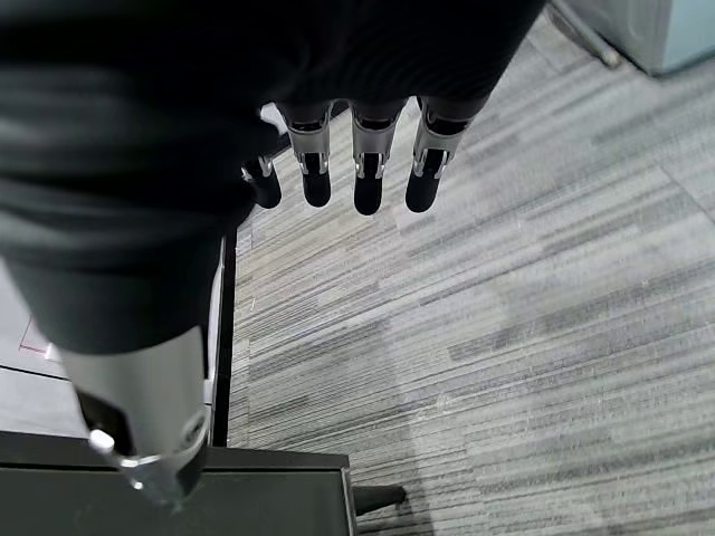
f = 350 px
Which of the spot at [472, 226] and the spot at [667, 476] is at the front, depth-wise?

The spot at [667, 476]

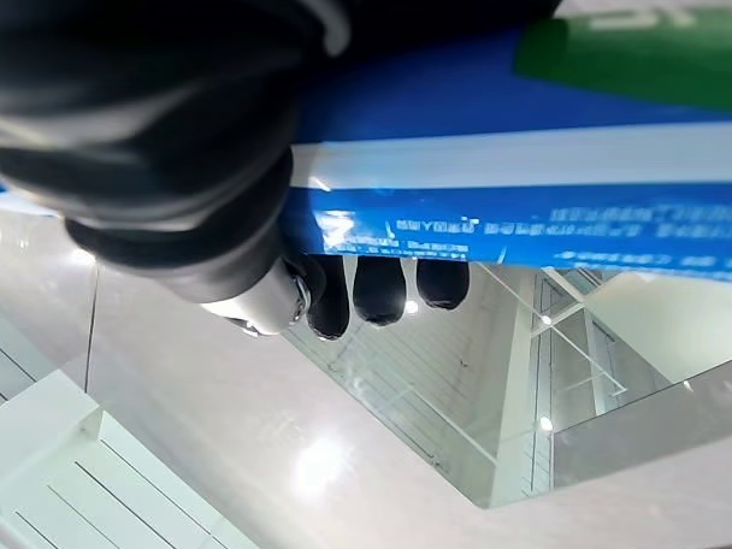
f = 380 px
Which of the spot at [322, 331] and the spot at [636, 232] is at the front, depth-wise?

The spot at [636, 232]

